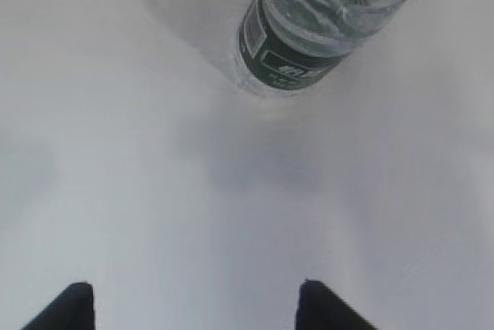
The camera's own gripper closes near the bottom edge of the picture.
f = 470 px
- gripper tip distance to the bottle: 136mm
